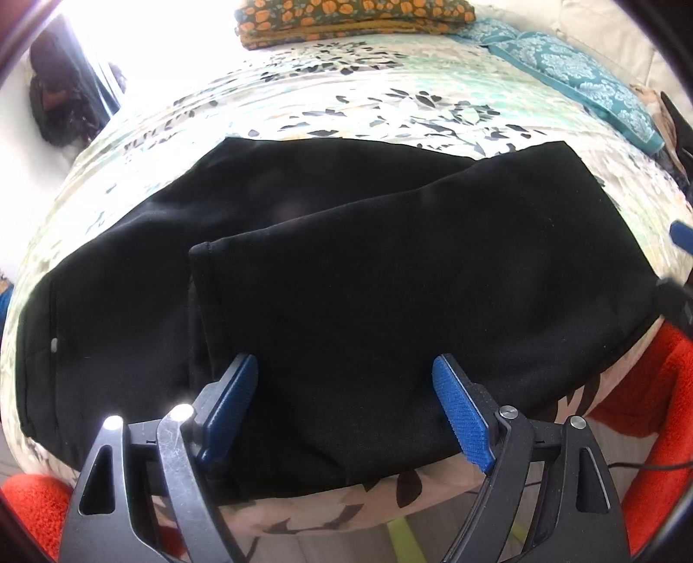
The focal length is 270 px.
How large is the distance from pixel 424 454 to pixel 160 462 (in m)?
0.097

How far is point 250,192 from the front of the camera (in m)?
0.172

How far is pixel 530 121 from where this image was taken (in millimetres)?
272

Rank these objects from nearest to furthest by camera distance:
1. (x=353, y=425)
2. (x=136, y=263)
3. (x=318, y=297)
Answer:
1. (x=353, y=425)
2. (x=318, y=297)
3. (x=136, y=263)

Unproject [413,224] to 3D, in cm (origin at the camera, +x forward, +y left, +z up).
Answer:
(13.9, -3.8, 3.4)

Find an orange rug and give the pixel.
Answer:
[649, 389]

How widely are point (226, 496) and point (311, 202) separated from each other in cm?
17.6

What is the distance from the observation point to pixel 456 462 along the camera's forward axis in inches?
4.08

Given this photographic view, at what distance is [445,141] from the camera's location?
0.744ft

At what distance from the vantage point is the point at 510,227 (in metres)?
0.136

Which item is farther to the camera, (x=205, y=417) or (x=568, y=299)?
(x=568, y=299)

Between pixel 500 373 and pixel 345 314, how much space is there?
0.080 m

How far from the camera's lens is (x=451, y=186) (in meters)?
0.148

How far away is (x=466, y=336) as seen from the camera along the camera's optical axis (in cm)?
11.8

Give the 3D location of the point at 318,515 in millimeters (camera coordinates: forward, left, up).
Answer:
(97, 13, -114)

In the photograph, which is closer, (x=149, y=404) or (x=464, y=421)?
(x=464, y=421)

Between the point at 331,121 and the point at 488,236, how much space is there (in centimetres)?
22.8

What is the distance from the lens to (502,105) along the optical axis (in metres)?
0.302
